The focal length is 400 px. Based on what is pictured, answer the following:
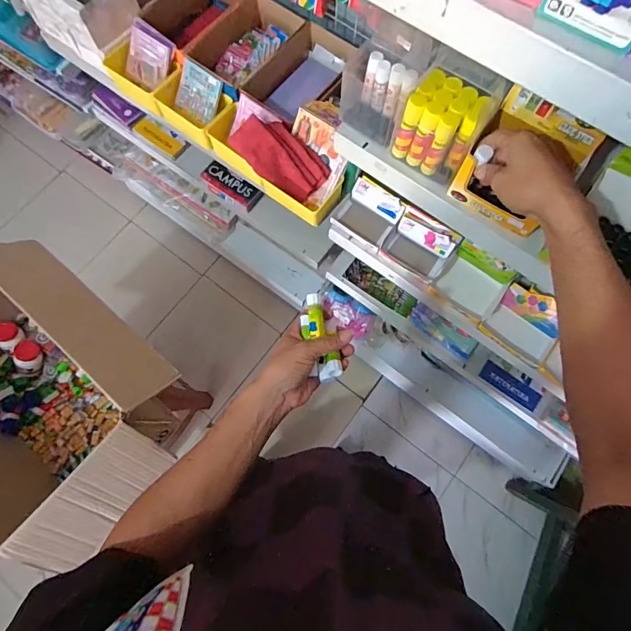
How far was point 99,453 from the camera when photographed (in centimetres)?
67.4

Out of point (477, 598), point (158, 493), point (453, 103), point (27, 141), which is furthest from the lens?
point (27, 141)

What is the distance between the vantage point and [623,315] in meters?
0.352

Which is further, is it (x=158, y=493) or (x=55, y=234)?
(x=55, y=234)

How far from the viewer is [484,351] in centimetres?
103.8

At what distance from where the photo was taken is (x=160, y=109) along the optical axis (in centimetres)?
94.3

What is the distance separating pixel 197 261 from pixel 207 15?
79.8cm

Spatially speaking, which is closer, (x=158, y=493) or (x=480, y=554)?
(x=158, y=493)

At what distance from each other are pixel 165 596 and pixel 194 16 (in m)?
1.241

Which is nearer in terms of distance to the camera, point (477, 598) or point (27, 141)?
point (477, 598)

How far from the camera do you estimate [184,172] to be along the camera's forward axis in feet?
4.033

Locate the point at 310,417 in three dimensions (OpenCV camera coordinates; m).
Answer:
(-0.019, 0.375, 1.481)

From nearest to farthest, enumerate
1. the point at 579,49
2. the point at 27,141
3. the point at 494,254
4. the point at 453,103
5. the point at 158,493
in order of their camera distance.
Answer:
the point at 579,49, the point at 158,493, the point at 453,103, the point at 494,254, the point at 27,141

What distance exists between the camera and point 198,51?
91.9 cm

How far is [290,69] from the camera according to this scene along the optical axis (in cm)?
97.0

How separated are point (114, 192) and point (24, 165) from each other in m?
0.394

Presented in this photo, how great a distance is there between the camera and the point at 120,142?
62.22 inches

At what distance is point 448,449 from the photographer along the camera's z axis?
55.99 inches

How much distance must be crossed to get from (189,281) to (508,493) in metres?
1.389

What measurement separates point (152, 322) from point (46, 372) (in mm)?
594

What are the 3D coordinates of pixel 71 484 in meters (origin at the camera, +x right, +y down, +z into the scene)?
(-0.398, 0.276, 0.658)

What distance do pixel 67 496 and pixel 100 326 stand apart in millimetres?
303

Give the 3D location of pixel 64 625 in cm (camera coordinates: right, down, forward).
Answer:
(-23.2, 28.6, 37.1)
